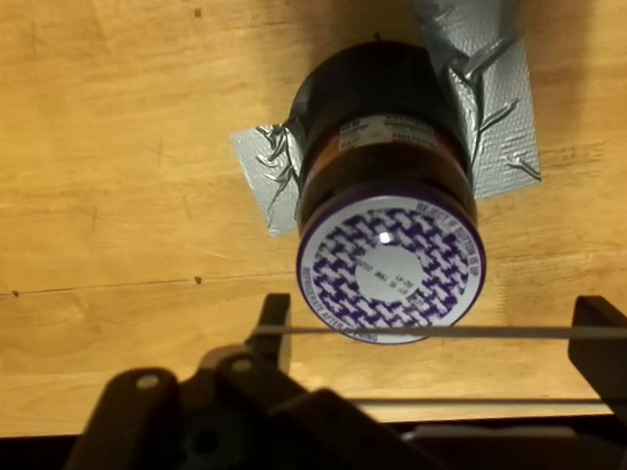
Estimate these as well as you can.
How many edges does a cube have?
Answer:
Twelve edges.
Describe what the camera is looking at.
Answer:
A dark jar with a patterned purple and white lid sits on a light wooden surface, with pieces of silver tape beside it. Black gripper parts show along the bottom of the view, with thin pale bands stretched across to the right.
Say the depth of the surface at column 408, row 167. [mm]
Answer:
Around 185 mm
The purple-and-white lid at column 390, row 269 to the surface at column 509, row 176, how far in mm?
Answer:
Around 151 mm
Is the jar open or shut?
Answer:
Shut, with its lid on.
Depth to the surface at column 528, row 183, please. [mm]
Answer:
Around 300 mm
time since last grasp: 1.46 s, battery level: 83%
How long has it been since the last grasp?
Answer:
It has been 1.46 s since the last grasp.
When you look at this photo, can you tell me which of the two, the purple-and-white lid at column 390, row 269 or the surface at column 240, row 251, is positioned farther away from the camera that took it?
Answer:
The surface at column 240, row 251
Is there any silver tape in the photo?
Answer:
Yes, there are pieces of silver tape on the wooden surface.
